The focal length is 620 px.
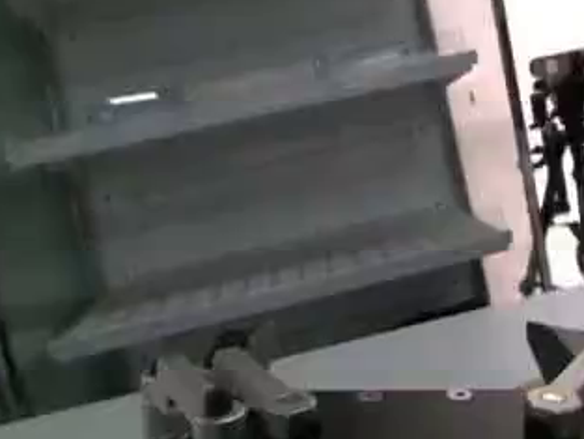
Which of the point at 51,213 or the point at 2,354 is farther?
the point at 51,213

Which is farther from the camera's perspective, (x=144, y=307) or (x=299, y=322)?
(x=299, y=322)

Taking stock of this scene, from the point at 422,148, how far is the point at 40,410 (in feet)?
3.23

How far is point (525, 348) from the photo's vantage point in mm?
547

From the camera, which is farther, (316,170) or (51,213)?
(316,170)

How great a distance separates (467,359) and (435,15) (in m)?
1.16

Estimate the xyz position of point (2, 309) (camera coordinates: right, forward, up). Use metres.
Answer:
(-0.475, 1.093, -0.146)

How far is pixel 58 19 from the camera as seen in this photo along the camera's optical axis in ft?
4.84

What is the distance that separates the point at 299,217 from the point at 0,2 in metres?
0.78

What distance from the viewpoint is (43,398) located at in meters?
1.17

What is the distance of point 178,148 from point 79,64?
11.85 inches

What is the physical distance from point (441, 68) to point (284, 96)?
305 mm

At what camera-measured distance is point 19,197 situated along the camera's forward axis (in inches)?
48.14

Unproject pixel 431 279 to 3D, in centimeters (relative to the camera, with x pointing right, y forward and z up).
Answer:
(35.1, 151.7, -14.8)

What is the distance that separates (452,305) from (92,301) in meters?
0.84

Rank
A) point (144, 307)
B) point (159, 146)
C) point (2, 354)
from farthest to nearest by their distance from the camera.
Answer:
point (159, 146), point (144, 307), point (2, 354)

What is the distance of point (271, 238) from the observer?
5.017 feet

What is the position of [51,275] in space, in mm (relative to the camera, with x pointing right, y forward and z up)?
(-472, 1295, -109)

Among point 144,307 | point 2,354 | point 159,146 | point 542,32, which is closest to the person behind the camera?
point 2,354

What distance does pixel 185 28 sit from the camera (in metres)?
1.48

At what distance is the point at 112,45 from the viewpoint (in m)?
1.49

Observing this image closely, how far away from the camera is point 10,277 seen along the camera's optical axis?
44.68 inches

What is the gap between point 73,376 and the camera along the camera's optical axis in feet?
4.37
